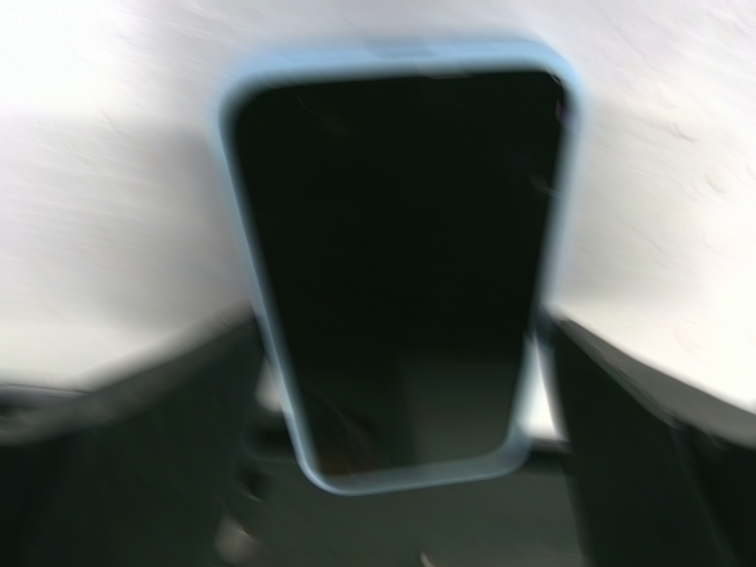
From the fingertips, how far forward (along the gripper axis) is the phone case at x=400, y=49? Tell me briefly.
Estimated 1.5 centimetres.

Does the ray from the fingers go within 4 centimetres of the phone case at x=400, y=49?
Nope

